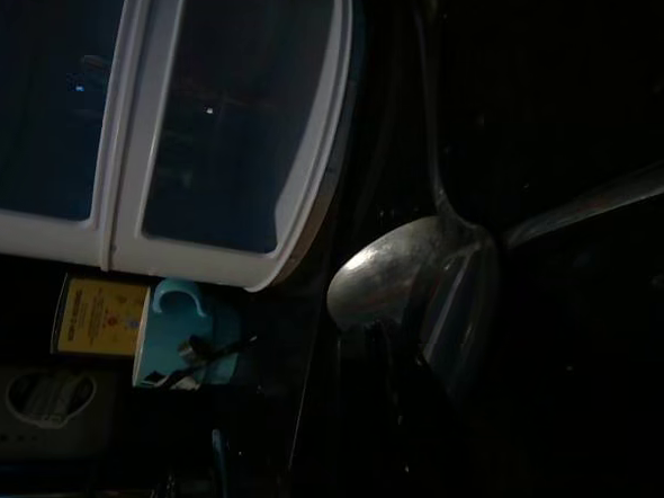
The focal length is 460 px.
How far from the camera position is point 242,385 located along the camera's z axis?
37.5cm

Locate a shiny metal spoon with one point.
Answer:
(410,283)

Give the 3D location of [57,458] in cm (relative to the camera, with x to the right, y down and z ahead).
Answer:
(-25.0, 19.1, 41.8)

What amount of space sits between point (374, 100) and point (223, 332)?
9.50 inches

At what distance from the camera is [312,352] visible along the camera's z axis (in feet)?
0.859

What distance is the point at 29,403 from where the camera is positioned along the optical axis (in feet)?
1.420

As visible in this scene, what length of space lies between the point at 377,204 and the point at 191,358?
235 millimetres

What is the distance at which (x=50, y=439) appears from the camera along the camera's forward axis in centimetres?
42.3

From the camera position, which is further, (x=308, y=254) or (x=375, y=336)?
(x=308, y=254)

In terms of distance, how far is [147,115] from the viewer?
8.69 inches

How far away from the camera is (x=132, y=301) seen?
466mm

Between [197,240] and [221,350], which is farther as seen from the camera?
[221,350]

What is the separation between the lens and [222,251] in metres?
0.281

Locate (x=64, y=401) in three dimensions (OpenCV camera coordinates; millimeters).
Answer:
(-256, 147, 440)

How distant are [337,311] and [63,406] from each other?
36.1 centimetres

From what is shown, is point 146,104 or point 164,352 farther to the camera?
point 164,352

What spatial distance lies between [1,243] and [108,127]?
0.113 metres

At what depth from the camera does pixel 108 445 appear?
428 mm
